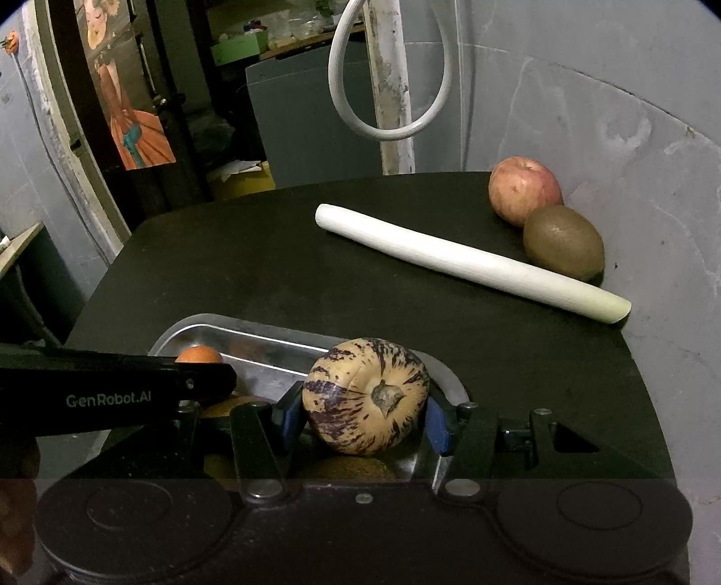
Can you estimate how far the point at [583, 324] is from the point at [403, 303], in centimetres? about 12.5 cm
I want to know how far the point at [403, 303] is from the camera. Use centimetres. about 22.2 cm
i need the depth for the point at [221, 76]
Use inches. about 52.1 in
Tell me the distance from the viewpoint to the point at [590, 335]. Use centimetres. about 18.4 cm
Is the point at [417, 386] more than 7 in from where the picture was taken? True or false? false
